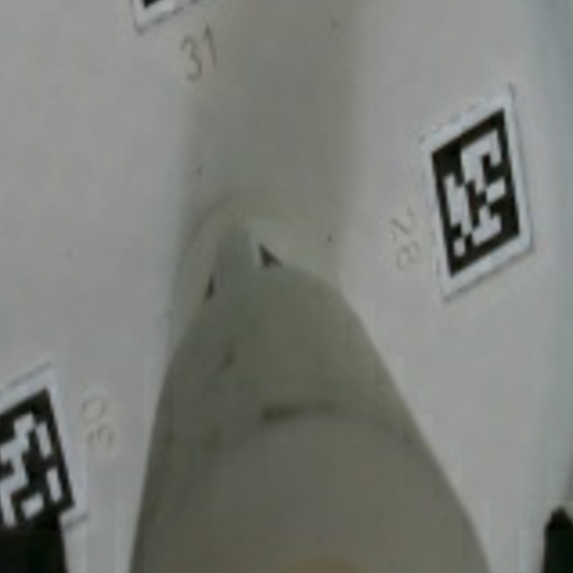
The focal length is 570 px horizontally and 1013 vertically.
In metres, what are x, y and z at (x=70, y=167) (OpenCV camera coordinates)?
(-0.053, -0.016, 0.138)

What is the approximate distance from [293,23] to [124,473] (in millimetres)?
79

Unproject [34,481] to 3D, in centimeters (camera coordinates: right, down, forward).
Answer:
(-6.5, 2.8, 14.7)

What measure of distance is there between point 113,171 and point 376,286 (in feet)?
0.23

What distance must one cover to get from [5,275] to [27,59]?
0.100ft

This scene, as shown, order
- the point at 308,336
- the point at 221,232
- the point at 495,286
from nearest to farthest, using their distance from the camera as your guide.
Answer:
the point at 308,336
the point at 221,232
the point at 495,286

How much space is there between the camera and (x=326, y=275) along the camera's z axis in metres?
0.15

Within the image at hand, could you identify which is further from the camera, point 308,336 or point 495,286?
point 495,286

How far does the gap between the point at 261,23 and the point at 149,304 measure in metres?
0.05

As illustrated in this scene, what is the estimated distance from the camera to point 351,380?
6.5 centimetres

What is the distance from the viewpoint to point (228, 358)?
73 mm

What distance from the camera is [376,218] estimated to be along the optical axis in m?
0.15

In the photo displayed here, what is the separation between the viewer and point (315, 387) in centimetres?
6.1

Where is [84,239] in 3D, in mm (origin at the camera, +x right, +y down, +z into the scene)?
(-51, -7, 141)

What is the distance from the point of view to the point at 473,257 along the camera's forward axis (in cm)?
15.6

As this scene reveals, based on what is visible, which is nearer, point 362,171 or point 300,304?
point 300,304

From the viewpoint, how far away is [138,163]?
0.14 meters

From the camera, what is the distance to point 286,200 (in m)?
0.15

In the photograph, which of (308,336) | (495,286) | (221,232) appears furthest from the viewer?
(495,286)

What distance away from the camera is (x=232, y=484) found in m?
0.06

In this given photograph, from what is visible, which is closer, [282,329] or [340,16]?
[282,329]

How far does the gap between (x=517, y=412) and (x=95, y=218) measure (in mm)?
118

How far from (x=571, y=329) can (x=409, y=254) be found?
0.05m
